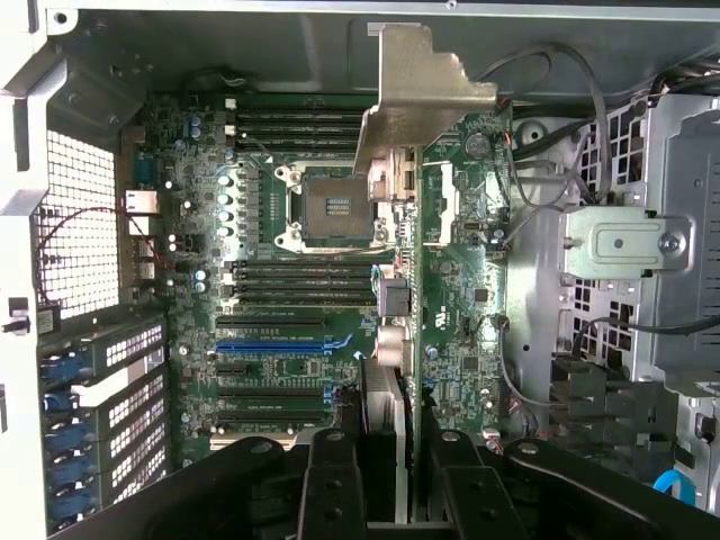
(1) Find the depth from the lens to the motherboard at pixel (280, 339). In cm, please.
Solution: Roughly 37.3 cm.
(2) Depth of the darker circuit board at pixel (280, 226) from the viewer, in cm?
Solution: It's 36.7 cm away.
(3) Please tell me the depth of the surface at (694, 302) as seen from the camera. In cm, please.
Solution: It's roughly 30.1 cm from the lens.
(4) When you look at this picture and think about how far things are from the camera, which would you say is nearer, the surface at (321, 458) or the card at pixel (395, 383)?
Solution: The surface at (321, 458), I think.
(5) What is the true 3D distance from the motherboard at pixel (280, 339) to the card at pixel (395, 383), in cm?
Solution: Around 25.0 cm.
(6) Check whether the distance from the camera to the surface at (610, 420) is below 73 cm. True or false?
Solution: true
